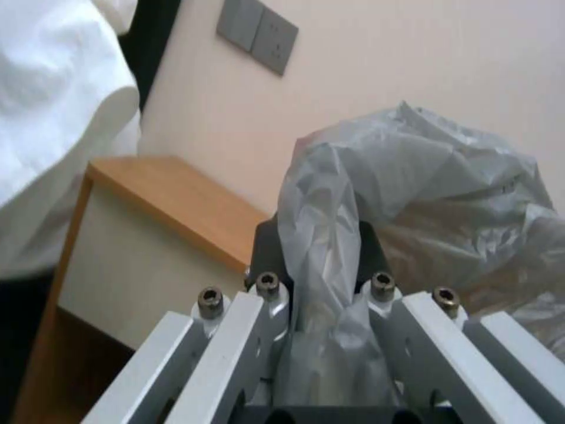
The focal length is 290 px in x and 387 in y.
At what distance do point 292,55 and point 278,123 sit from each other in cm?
12.2

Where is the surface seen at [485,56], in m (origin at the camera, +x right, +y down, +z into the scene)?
(0.477, -0.275, 0.670)

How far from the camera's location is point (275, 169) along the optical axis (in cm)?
69.9

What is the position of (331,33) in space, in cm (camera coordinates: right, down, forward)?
(11.3, -31.1, 66.2)

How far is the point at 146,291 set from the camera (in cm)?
38.9

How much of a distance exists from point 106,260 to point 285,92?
1.519 feet

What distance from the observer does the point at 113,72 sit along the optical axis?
174 millimetres

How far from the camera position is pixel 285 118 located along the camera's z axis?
68.5 centimetres

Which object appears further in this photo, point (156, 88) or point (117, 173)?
point (156, 88)

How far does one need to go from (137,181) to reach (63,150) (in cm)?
24.9

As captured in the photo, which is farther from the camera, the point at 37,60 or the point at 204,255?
the point at 204,255

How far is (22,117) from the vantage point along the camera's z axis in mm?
157

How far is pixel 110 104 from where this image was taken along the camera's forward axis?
0.173 meters

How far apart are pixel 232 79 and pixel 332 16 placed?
25.5 centimetres

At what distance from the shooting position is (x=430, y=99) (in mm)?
681

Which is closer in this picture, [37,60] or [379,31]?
[37,60]

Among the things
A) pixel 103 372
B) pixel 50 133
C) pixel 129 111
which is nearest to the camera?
pixel 50 133

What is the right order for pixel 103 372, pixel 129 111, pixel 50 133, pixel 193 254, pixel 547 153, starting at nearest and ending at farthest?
pixel 50 133 < pixel 129 111 < pixel 193 254 < pixel 103 372 < pixel 547 153

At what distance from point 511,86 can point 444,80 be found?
6.46 inches

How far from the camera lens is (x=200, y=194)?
519mm

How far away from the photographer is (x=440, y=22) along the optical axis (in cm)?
66.1

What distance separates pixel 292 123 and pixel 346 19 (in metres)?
0.216

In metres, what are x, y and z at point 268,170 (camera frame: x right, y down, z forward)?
(-0.034, -0.076, 0.699)
